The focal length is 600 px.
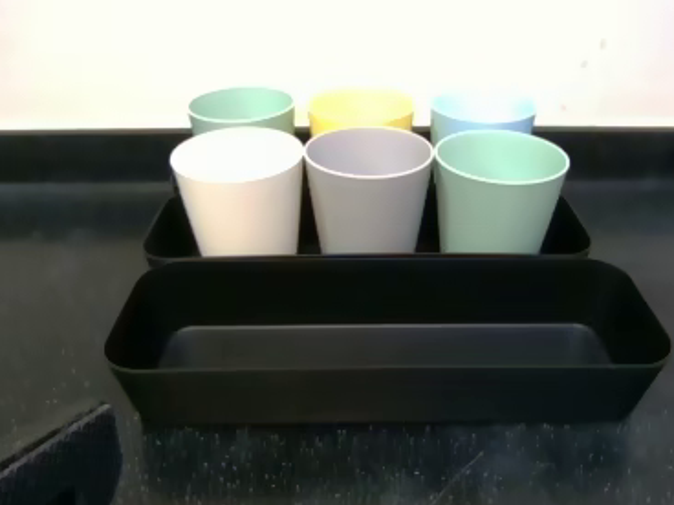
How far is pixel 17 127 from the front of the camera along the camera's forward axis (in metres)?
0.508

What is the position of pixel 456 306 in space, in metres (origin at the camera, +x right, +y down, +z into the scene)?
(0.068, 0.031, 0.332)

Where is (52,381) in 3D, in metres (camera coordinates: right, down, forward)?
(-0.151, 0.069, 0.321)

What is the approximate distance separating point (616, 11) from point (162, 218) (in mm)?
366

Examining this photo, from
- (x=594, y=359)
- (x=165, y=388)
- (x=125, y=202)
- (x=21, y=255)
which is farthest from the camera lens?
(x=125, y=202)

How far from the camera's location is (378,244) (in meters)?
0.349

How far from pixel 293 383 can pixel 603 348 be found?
0.573 ft

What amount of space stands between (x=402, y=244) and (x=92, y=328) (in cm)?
19.0

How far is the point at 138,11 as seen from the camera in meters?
0.453

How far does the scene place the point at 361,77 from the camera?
47.6 centimetres

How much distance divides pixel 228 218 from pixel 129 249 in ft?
0.419

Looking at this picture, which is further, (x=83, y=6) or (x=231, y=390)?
(x=83, y=6)

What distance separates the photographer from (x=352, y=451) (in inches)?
10.74

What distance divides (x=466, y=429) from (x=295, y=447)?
0.082 metres

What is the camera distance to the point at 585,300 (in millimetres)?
324

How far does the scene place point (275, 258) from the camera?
1.079 feet

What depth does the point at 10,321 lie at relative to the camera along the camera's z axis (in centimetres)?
36.6

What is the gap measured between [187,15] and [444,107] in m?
0.204

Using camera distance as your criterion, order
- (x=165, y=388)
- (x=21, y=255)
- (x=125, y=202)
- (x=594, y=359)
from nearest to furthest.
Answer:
(x=165, y=388), (x=594, y=359), (x=21, y=255), (x=125, y=202)

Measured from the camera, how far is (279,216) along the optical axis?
1.150ft

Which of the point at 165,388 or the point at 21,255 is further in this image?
the point at 21,255

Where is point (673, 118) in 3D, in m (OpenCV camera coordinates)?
(0.284, -0.114, 0.487)
